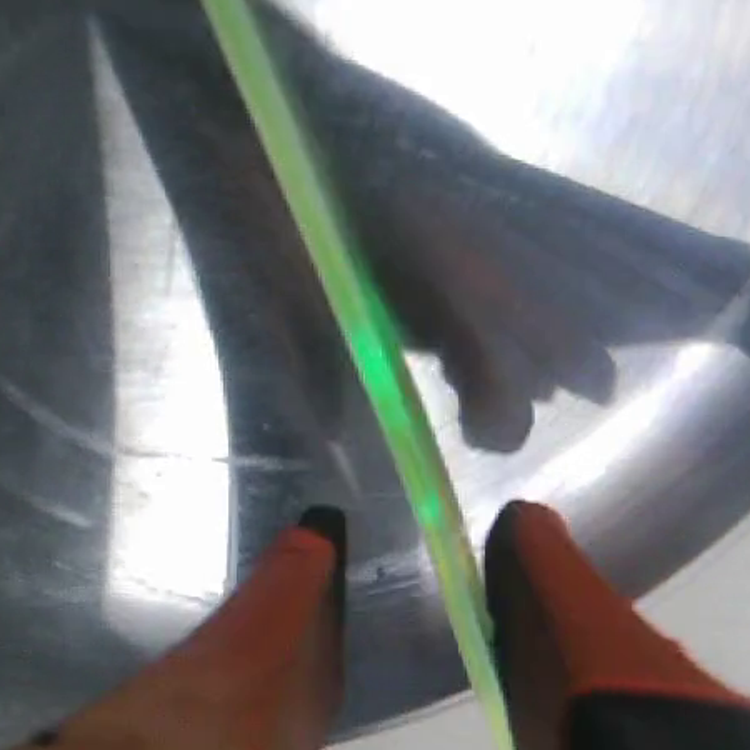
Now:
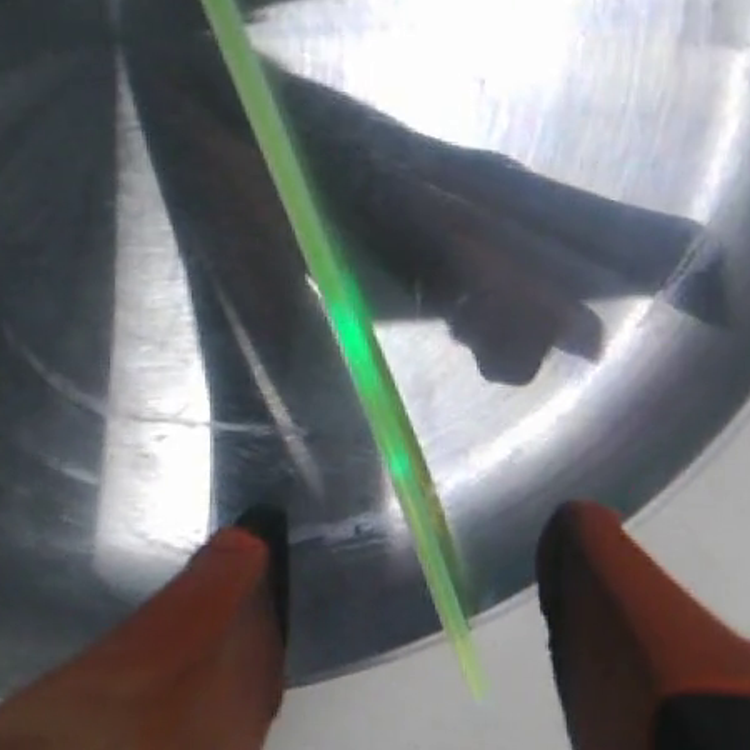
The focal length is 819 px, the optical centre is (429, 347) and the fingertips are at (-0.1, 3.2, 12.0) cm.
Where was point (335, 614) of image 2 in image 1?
[357, 665]
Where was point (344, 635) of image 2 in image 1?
[365, 690]
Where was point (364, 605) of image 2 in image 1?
[388, 655]
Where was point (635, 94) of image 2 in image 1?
[721, 57]
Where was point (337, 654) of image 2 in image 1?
[359, 711]
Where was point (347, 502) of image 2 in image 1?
[370, 542]
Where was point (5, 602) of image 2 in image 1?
out of view
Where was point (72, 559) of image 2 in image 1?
[67, 609]
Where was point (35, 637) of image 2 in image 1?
[27, 697]
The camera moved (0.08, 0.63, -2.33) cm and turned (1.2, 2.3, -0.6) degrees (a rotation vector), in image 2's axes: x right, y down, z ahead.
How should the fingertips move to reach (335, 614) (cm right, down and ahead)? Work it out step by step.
Match in image 1: (357, 665)
Lens distortion: small
Corrected for the turn = (357, 665) rotated by (-1.2, -2.3, 0.6) degrees = (320, 685)
Disparity in y = 685 - 614 = 71 px
Pixels from centre = 685 - 347 = 338 px
Depth = (focal length · move down - pixels from centre · move ahead) / disparity = (819 · 0.63 - 338 · (-2.33)) / 71 = (515.97 - (-787.54)) / 71 = 1303.51 / 71 = 18.4 cm
Right of the camera = (x - centre x) · depth / focal length = (335 - 429) · 18.4 / 819 = -2.1 cm
Down from the camera = (y - centre y) · depth / focal length = (614 - 347) · 18.4 / 819 = 6.0 cm
Offset = (right, down, depth) - fingertips = (-2.1, 6.0, 18.4) - (-0.1, 3.2, 12.0) = (-2.0, 2.8, 6.4) cm
Between the fingers? no
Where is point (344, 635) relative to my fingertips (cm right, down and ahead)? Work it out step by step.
Match in image 1: (365, 690)
Lens distortion: small
Corrected for the turn = (365, 690) rotated by (-1.2, -2.3, 0.6) degrees = (327, 711)
Disparity in y = 711 - 635 = 76 px
Pixels from centre = 711 - 347 = 364 px
Depth = (focal length · move down - pixels from centre · move ahead) / disparity = (819 · 0.63 - 364 · (-2.33)) / 76 = (515.97 - (-848.12)) / 76 = 1364.09 / 76 = 17.9 cm
Right of the camera = (x - centre x) · depth / focal length = (344 - 429) · 17.9 / 819 = -1.9 cm
Down from the camera = (y - centre y) · depth / focal length = (635 - 347) · 17.9 / 819 = 6.3 cm
Offset = (right, down, depth) - fingertips = (-1.9, 6.3, 17.9) - (-0.1, 3.2, 12.0) = (-1.8, 3.1, 5.9) cm
Between the fingers? no
